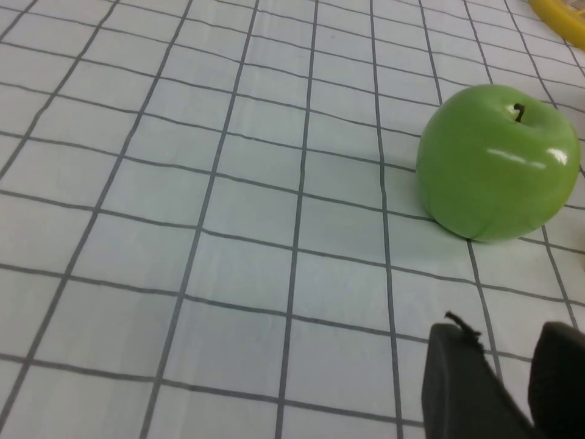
In reality, the green apple @ (x=500, y=147) is 7.7 centimeters wide.
Along the camera's viewing axis, the green apple @ (x=500, y=147) is 26.0 centimeters out.
